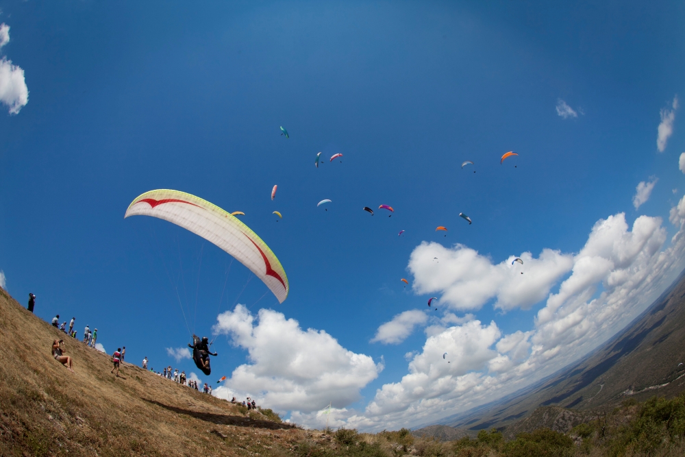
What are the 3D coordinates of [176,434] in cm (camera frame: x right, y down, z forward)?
(-729, 902, 1245)

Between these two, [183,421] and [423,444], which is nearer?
[183,421]

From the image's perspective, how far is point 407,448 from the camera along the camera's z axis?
58.3 feet

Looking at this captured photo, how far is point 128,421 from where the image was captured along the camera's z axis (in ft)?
36.5

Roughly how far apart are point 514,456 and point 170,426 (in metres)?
20.3

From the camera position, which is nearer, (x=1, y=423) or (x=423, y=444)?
(x=1, y=423)

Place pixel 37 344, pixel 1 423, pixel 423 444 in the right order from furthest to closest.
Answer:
pixel 423 444 → pixel 37 344 → pixel 1 423

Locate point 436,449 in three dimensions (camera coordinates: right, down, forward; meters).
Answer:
(5.70, 13.39, 17.17)

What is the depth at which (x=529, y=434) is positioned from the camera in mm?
26312

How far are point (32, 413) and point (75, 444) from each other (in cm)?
147

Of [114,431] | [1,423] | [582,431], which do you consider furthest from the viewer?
[582,431]

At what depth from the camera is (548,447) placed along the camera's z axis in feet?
64.6

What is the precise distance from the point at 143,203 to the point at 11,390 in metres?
11.1

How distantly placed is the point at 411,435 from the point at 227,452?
43.1ft

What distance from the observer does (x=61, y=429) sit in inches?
326

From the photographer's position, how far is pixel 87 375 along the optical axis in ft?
50.9

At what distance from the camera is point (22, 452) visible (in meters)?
6.79

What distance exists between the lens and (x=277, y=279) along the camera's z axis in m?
18.4

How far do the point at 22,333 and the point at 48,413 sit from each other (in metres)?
9.99

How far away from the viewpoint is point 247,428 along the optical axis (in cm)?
1734

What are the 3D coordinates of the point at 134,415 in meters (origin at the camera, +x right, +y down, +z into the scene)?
(-8.92, 8.02, 12.17)

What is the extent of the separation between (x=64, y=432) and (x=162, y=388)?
52.0ft
